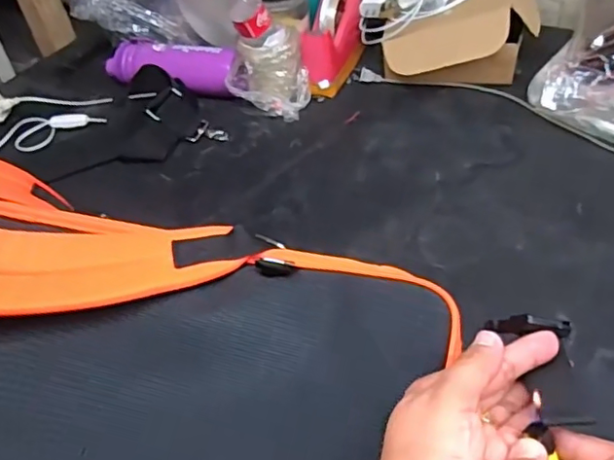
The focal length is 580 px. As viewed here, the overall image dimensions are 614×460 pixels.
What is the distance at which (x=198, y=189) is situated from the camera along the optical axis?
0.819 m

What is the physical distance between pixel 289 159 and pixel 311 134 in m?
0.068

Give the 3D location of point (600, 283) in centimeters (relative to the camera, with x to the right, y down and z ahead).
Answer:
(32.6, 5.9, 64.2)

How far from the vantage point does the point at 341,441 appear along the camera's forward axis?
1.106 ft

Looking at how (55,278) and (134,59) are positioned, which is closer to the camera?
(55,278)

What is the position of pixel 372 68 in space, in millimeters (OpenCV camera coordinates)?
(113, -280, 997)

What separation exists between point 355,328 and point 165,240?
0.151 meters

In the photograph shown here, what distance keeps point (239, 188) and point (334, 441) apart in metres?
0.518

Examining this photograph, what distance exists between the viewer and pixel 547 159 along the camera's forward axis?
2.614 feet

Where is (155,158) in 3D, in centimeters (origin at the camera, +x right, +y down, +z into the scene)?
(-22.6, -10.8, 87.0)

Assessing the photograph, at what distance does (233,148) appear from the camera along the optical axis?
87.7 cm

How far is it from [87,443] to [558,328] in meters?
0.288

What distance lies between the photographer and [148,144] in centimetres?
86.9

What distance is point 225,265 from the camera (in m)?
0.414

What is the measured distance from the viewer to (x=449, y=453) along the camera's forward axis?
0.788 feet

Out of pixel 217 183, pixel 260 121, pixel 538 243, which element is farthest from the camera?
pixel 260 121

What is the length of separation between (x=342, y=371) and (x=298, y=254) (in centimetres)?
9.6

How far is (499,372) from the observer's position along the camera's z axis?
0.292 meters

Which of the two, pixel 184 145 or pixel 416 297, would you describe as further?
pixel 184 145

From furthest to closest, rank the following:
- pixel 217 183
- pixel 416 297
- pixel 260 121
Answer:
1. pixel 260 121
2. pixel 217 183
3. pixel 416 297

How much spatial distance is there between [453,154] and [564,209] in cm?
16.9

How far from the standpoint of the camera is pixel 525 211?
734 mm
